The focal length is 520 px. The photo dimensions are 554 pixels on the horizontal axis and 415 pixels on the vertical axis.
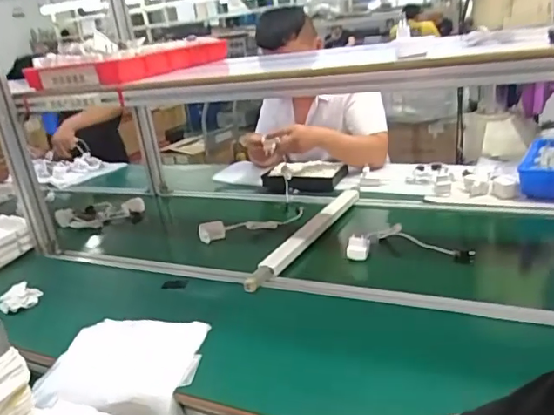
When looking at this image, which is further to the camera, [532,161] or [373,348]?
[532,161]

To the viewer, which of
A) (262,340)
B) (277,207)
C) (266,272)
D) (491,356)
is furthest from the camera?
(277,207)

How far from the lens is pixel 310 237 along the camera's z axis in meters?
1.13

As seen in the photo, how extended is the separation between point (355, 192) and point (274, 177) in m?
0.30

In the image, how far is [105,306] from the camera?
1.06m

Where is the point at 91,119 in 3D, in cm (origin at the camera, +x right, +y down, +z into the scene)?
(-73.2, -34.4, 204.5)

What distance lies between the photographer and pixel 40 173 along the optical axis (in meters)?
1.99

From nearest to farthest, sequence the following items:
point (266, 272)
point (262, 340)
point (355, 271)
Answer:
point (262, 340) → point (266, 272) → point (355, 271)

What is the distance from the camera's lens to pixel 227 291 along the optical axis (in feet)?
3.28

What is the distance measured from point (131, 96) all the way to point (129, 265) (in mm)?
381

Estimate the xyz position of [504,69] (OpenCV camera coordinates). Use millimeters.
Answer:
(308, -187, 703)

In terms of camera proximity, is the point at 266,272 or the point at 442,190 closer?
the point at 266,272

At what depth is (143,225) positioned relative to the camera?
1473mm

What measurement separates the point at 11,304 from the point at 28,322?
0.153 ft

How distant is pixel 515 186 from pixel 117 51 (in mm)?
953

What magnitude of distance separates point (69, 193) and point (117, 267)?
2.763 feet

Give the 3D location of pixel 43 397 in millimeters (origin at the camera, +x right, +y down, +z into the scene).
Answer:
(-362, 295, 808)

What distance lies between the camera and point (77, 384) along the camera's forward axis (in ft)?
2.71

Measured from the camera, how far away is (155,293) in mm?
1035

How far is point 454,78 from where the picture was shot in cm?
73.7

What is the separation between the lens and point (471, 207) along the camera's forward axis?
3.975ft

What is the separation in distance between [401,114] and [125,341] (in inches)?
80.43

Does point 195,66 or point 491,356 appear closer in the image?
point 491,356
